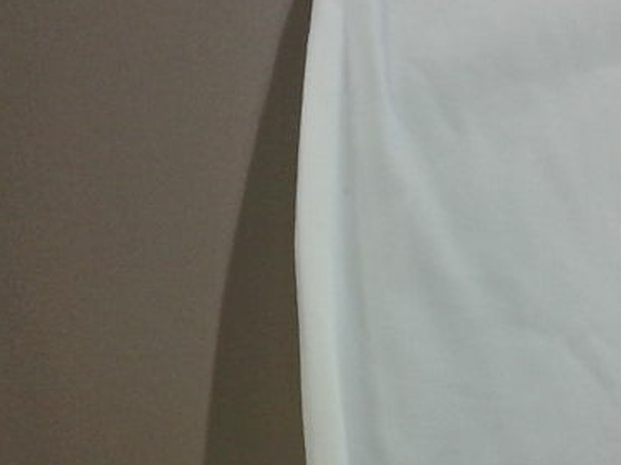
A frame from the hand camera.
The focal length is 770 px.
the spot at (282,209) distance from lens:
20.2 centimeters
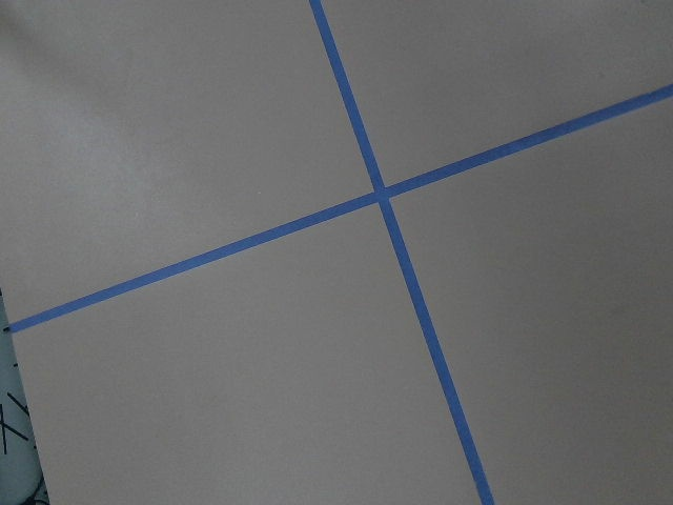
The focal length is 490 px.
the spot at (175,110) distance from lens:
47.6 centimeters
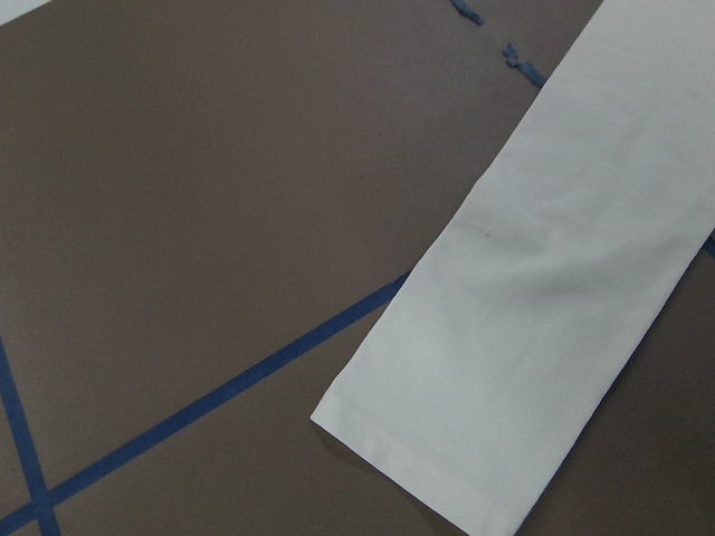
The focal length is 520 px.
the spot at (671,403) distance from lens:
27.3 centimeters
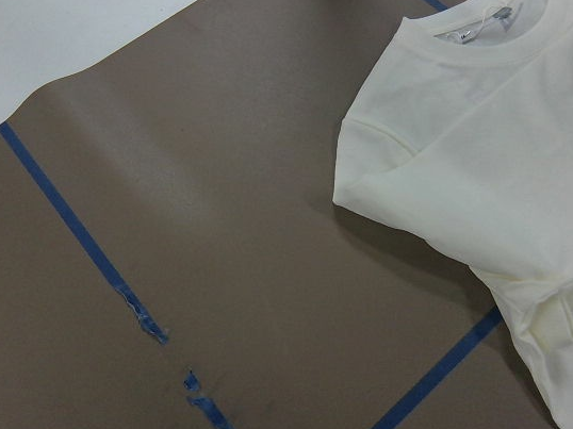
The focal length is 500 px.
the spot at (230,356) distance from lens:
36.0 centimeters
